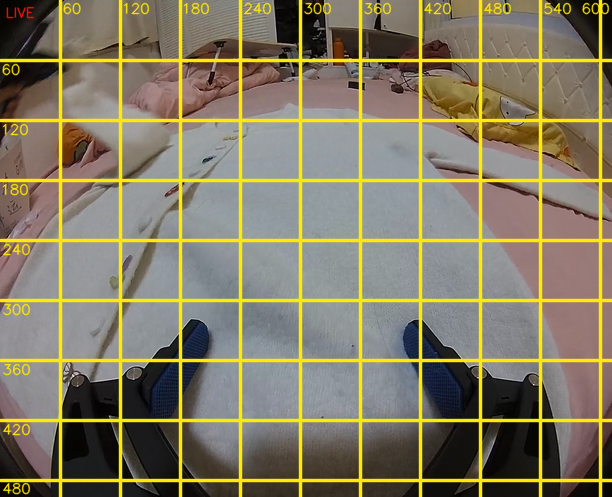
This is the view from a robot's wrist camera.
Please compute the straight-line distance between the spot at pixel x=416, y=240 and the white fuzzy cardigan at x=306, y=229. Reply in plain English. The direct distance between the spot at pixel x=416, y=240 and the white fuzzy cardigan at x=306, y=229 works out to 6.8 centimetres.
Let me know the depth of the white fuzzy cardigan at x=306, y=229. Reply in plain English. The image puts the white fuzzy cardigan at x=306, y=229 at a depth of 14.6 centimetres.
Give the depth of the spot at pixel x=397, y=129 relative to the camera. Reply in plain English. The spot at pixel x=397, y=129 appears at a camera distance of 29.2 centimetres.
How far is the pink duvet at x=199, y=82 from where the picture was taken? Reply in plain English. In camera coordinates, the pink duvet at x=199, y=82 has a depth of 69.1 centimetres.
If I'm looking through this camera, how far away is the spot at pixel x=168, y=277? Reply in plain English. Seen from the camera, the spot at pixel x=168, y=277 lies at a depth of 12.4 centimetres.
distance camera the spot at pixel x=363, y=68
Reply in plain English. In this image, the depth of the spot at pixel x=363, y=68 is roughly 116.2 centimetres.
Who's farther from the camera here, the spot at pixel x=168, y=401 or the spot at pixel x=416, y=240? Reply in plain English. As for the spot at pixel x=168, y=401 and the spot at pixel x=416, y=240, the farther away is the spot at pixel x=416, y=240.
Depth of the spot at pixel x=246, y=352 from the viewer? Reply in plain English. The distance between the lens and the spot at pixel x=246, y=352 is 9.4 centimetres.
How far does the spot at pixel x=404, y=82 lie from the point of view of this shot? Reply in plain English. The distance from the camera to the spot at pixel x=404, y=82 is 81.7 centimetres.
